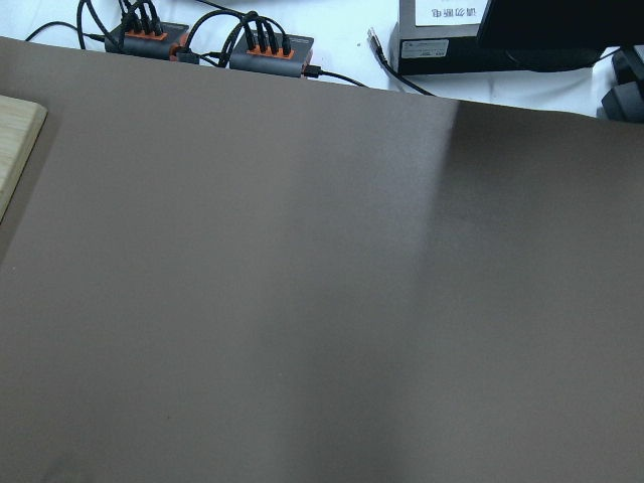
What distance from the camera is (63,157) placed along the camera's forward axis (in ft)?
1.580

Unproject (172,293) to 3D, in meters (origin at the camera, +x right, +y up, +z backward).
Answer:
(-0.141, -0.050, -0.435)

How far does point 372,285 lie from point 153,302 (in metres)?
0.205

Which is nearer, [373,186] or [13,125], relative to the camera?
[373,186]

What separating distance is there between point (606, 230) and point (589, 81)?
0.199 metres

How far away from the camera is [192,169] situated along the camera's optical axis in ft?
1.518

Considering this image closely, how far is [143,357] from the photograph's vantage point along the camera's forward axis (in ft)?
1.389

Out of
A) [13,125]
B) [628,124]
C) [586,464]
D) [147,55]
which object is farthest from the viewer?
[147,55]

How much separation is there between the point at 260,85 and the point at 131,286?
0.777 ft

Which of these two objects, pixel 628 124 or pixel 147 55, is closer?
pixel 628 124

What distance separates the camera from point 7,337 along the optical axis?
44.3cm

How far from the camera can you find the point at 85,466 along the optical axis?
0.406m

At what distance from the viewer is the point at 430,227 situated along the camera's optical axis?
0.421m

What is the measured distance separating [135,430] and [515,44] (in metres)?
0.480

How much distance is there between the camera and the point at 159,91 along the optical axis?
0.488 m

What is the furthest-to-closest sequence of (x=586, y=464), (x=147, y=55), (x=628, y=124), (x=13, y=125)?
(x=147, y=55) → (x=13, y=125) → (x=628, y=124) → (x=586, y=464)

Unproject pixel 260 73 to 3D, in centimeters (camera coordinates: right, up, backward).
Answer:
(-6.5, 17.1, -47.9)

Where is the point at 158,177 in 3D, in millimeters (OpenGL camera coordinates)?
(-165, 62, -465)

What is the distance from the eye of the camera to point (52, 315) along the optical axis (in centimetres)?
44.3

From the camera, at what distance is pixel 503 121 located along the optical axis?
17.17 inches

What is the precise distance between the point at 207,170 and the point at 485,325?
0.297 metres

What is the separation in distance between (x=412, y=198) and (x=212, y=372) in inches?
9.40

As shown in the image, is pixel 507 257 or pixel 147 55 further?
pixel 147 55
